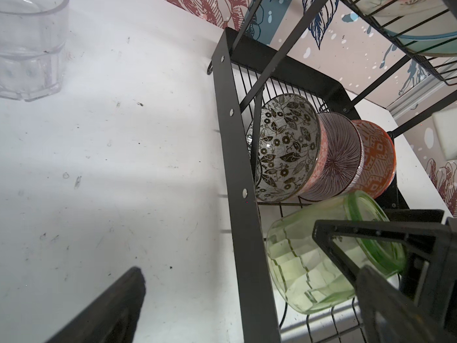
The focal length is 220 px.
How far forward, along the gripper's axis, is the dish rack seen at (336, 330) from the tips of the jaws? 6.2 centimetres
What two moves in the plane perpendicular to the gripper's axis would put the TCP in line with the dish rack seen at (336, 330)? right by 9.1 centimetres, then down by 16.9 centimetres
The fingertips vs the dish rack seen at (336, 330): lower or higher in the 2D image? higher
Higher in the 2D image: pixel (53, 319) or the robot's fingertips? the robot's fingertips
